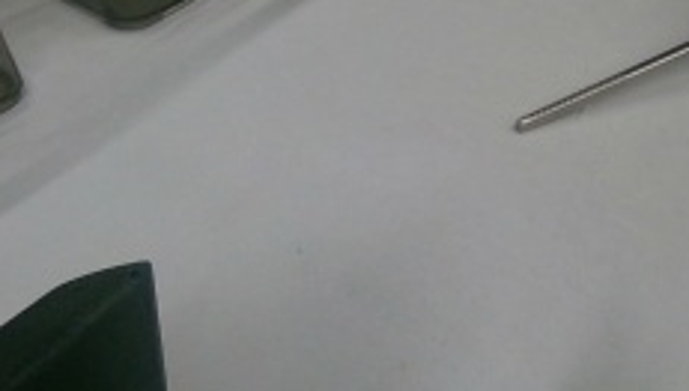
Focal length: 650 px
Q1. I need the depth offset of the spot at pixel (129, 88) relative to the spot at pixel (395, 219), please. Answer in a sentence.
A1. How much farther the spot at pixel (129, 88) is than the spot at pixel (395, 219) from the camera: 34 millimeters.

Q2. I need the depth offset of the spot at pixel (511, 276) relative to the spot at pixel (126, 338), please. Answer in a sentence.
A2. How much farther the spot at pixel (511, 276) is than the spot at pixel (126, 338) from the camera: 76 millimeters.

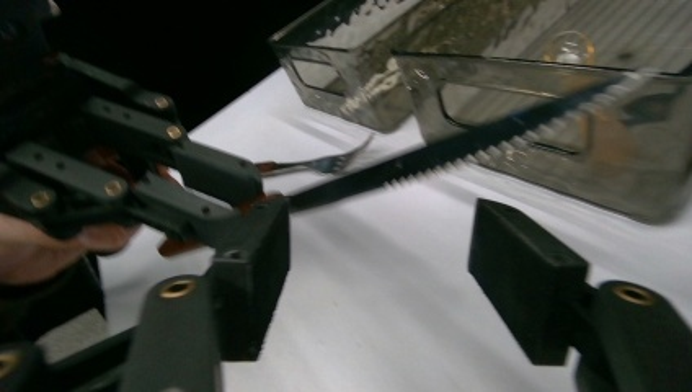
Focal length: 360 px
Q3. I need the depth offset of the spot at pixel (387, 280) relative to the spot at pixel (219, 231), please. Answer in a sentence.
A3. How much farther the spot at pixel (387, 280) is than the spot at pixel (219, 231) from the camera: 69 millimeters.

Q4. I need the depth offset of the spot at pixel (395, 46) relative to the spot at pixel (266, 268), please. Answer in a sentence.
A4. How much farther the spot at pixel (395, 46) is than the spot at pixel (266, 268) from the camera: 179 millimeters.

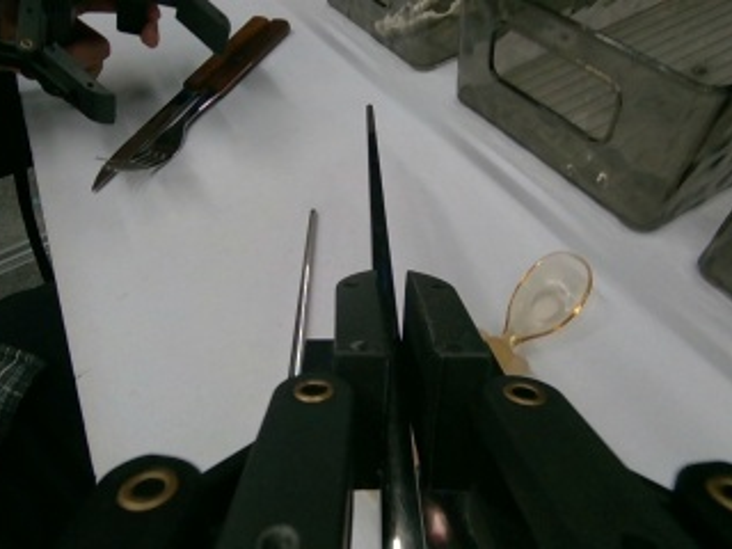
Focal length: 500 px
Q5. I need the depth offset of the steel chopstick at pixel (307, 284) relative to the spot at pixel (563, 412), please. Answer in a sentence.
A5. How much farther the steel chopstick at pixel (307, 284) is than the spot at pixel (563, 412) from the camera: 174 millimeters.

